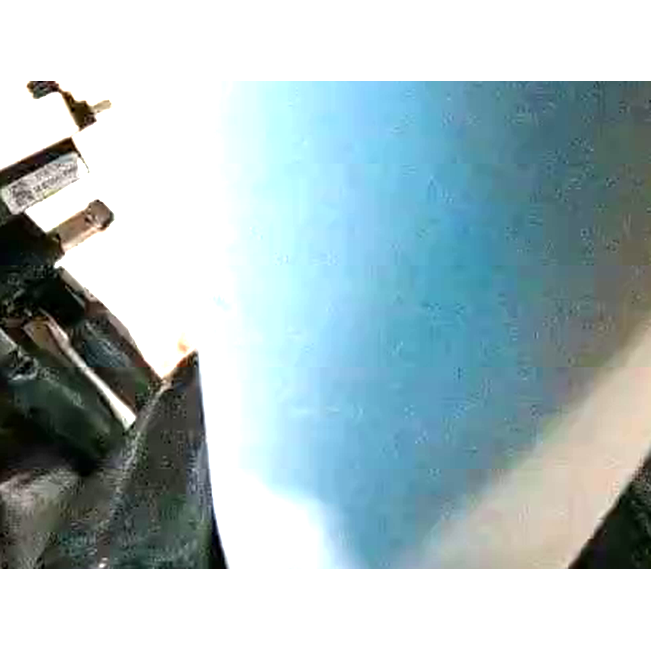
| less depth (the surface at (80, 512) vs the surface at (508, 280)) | surface at (508, 280) |
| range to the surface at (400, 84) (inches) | 1.5 |
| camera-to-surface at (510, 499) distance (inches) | 2.3 |
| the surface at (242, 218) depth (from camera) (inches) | 1.9 |
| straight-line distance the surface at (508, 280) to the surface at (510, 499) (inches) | 1.0 |
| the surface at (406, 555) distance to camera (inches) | 2.5 |
